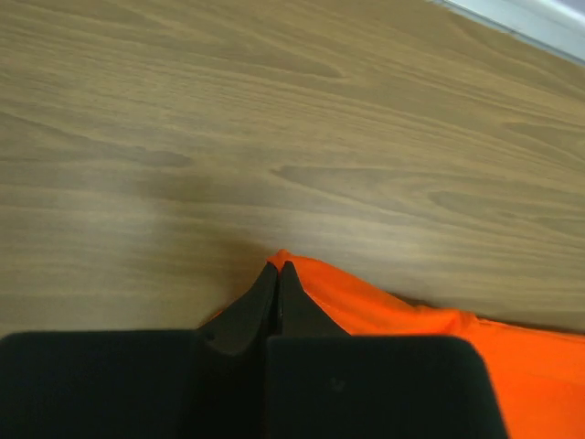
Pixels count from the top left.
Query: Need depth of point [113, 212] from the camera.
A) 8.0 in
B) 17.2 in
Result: A) 8.0 in
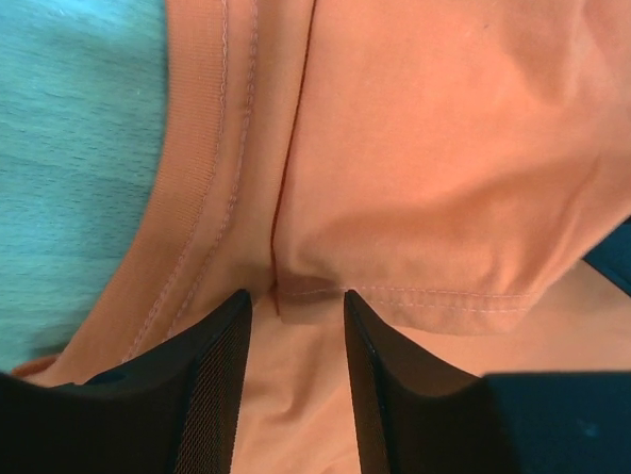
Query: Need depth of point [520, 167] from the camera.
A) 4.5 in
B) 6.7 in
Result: B) 6.7 in
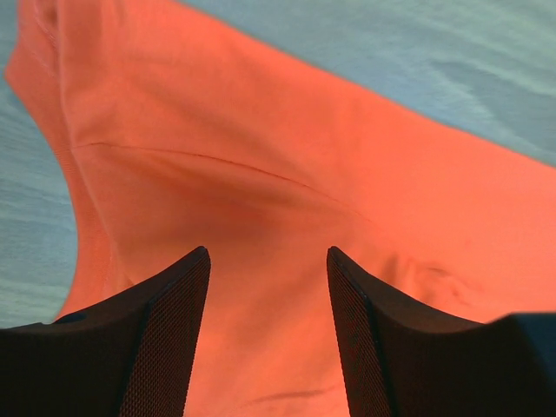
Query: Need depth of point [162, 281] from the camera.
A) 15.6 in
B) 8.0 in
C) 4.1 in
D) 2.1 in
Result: C) 4.1 in
